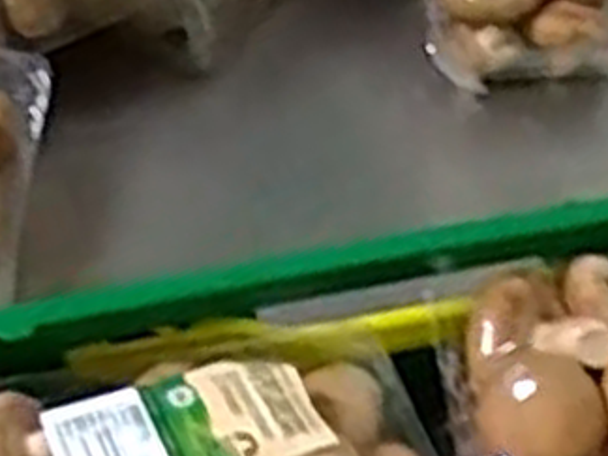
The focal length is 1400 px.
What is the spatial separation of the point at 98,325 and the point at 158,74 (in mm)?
258

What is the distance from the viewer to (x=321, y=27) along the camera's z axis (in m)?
0.790

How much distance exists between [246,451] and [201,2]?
0.311m

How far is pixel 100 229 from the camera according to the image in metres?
0.754

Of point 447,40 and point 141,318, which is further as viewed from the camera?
point 447,40

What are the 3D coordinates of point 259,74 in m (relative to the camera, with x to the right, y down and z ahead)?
(-0.024, -0.085, 0.775)

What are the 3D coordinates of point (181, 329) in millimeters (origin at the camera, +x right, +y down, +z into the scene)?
(-46, 38, 535)

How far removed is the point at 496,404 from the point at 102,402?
141 mm

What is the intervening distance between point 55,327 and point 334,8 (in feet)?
1.134

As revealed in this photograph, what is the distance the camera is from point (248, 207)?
0.770 m

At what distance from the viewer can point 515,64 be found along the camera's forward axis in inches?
29.19

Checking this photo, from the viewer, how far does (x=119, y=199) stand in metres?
0.754

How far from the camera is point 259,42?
78.3 cm

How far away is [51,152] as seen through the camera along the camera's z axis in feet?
2.419

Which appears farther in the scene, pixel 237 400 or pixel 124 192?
pixel 124 192

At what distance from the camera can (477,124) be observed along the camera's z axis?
0.764 meters

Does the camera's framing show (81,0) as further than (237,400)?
Yes

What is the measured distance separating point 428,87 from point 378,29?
0.169 ft

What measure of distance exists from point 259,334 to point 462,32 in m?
0.254

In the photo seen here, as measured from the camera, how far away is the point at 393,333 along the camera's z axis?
1.874 feet

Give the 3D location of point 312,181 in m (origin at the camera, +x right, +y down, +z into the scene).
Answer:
(0.005, -0.026, 0.773)
